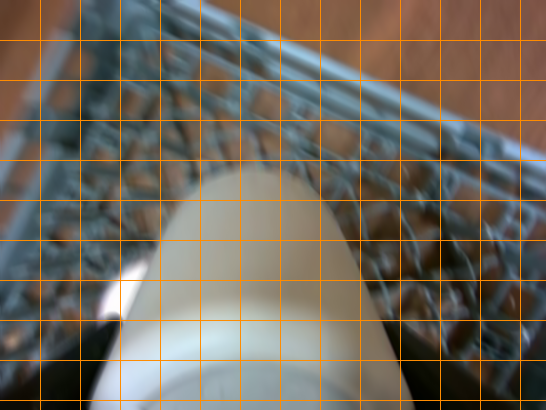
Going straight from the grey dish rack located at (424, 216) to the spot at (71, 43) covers 0.351 metres.
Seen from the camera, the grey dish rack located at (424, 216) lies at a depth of 0.350 metres.
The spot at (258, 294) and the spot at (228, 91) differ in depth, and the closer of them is the spot at (258, 294).
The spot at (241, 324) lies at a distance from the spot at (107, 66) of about 0.371 metres.
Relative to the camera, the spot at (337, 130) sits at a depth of 0.358 metres.
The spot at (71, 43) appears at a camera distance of 0.305 metres.
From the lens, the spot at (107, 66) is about 0.356 metres away.
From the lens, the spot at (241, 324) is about 0.060 metres away.
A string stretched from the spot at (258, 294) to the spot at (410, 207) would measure 0.313 metres.
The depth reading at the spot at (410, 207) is 0.350 metres.
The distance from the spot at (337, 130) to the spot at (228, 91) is 0.114 metres.
